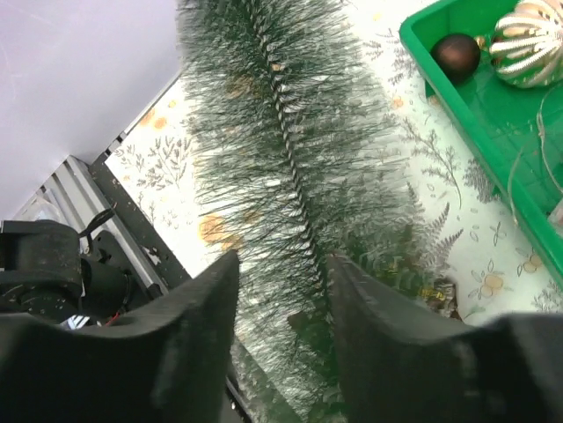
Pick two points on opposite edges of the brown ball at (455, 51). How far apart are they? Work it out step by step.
Physical size ≈ 4.4 cm
Edges: (445, 37), (472, 73)
Size in the image = sqrt((472 - 445)^2 + (73 - 37)^2) = 45 px
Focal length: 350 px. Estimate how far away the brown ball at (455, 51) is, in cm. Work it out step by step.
Distance = focal length * physical size / size in the image = 350 * 4.4 / 45 = 34.2 cm
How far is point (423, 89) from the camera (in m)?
0.370
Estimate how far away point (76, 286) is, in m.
0.332
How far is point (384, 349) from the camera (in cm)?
6.9
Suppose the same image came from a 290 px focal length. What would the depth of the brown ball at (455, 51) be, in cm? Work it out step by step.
Distance = focal length * physical size / size in the image = 290 * 4.4 / 45 = 28.4 cm
